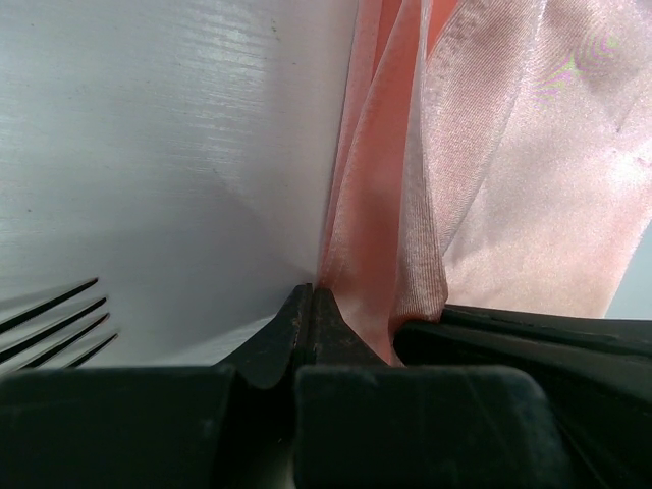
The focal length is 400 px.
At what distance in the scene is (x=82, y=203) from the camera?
3.96 inches

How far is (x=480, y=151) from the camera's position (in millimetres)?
138

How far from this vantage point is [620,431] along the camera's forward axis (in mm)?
70

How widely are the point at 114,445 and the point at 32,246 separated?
91 mm

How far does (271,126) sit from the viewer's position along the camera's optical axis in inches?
4.60

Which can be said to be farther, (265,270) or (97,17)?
(265,270)

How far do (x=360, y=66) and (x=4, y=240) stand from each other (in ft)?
0.347

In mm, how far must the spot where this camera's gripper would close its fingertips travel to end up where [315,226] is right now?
26

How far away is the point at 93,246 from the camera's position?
0.106 meters

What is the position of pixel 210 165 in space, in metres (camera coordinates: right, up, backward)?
(-0.034, 0.024, -0.113)

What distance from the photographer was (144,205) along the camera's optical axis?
108 millimetres

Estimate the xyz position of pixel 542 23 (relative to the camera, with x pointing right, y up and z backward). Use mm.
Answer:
(76, 80, -140)

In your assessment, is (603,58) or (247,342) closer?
(247,342)

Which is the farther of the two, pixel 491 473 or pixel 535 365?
pixel 535 365

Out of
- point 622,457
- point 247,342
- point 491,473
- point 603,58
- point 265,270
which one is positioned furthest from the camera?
point 603,58

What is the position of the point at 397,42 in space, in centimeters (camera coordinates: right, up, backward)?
(2.0, 6.1, -11.6)

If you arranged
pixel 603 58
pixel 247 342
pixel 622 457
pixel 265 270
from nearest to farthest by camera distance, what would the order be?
pixel 622 457
pixel 247 342
pixel 265 270
pixel 603 58

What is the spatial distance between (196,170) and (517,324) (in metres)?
0.092

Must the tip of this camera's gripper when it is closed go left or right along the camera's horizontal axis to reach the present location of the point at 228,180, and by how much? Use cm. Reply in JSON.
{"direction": "left", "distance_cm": 2.4}

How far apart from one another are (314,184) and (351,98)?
0.030 m

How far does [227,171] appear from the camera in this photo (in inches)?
4.56

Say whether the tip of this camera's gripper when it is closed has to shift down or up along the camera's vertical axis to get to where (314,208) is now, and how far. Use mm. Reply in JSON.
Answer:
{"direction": "up", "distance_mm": 30}

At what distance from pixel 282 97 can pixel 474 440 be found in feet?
0.346

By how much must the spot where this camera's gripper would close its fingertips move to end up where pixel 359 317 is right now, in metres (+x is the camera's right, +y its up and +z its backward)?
(0.017, -0.009, -0.001)

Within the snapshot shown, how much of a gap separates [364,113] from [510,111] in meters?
0.055

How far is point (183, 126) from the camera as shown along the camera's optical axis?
105 mm

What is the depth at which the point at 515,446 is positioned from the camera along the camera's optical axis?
3.0cm
